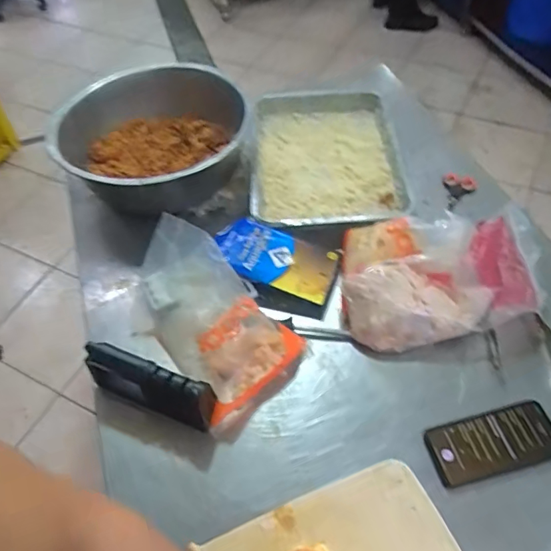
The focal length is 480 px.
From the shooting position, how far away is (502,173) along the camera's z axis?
2163 millimetres

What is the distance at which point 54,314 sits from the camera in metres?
1.730

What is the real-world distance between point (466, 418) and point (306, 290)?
0.964ft

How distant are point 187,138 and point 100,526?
81.5 cm

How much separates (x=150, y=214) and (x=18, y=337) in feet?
3.569

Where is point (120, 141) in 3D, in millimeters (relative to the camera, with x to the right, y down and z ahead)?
(-326, -281, 1011)

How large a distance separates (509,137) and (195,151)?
1.820 m

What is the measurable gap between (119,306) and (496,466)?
0.623 meters

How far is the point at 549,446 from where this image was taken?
24.86 inches

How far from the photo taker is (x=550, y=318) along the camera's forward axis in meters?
0.714

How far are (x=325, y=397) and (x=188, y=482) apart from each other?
0.714ft

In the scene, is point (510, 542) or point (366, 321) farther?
point (366, 321)

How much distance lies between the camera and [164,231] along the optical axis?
2.418ft

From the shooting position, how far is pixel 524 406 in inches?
26.06

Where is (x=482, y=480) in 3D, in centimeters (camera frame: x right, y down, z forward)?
(26.6, 26.3, 62.0)

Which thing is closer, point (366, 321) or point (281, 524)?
point (281, 524)

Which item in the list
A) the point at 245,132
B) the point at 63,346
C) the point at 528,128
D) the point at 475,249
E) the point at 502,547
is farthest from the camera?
the point at 528,128

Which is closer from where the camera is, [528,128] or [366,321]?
[366,321]

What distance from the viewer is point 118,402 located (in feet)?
2.293

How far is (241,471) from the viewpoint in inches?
24.86

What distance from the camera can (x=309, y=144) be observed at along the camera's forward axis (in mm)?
1020

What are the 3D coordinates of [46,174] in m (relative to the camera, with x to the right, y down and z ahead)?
(-1.105, -0.486, 2.320)

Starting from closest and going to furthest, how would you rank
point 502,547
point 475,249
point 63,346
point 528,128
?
1. point 502,547
2. point 475,249
3. point 63,346
4. point 528,128
